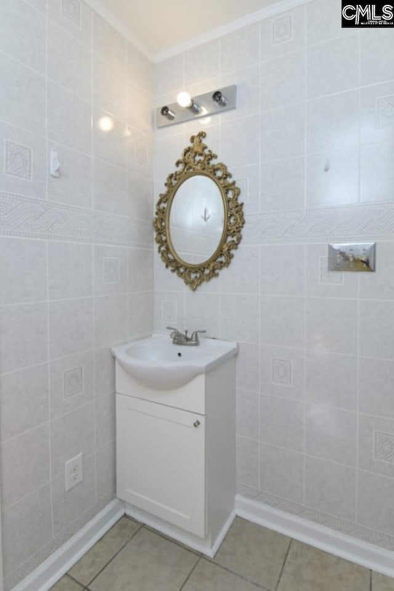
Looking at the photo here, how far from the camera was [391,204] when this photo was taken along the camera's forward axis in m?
1.30

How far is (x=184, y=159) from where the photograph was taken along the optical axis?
1762mm

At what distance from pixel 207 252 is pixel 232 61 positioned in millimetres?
975

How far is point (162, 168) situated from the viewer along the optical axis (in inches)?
72.8

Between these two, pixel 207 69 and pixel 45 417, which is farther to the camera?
pixel 207 69

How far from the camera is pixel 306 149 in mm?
1453

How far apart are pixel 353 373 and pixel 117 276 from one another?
1207mm

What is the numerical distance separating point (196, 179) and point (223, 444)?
54.1 inches

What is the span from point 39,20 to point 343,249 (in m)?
1.52

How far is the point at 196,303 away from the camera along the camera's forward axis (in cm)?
177

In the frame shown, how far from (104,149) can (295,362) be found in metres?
1.37

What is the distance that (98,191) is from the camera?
4.96ft

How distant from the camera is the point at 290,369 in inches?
60.1

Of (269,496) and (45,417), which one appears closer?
(45,417)

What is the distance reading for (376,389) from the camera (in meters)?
1.35

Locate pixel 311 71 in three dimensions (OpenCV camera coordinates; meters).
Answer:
(0.52, -1.01, 1.44)

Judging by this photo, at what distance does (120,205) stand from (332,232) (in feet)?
3.42

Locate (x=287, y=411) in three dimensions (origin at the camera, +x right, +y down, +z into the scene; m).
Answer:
(0.44, 0.56, 1.54)

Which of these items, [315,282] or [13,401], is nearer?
[13,401]

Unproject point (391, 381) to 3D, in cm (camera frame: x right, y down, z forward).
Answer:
(81, 36, 133)

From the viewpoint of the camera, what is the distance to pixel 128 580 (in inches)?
50.4
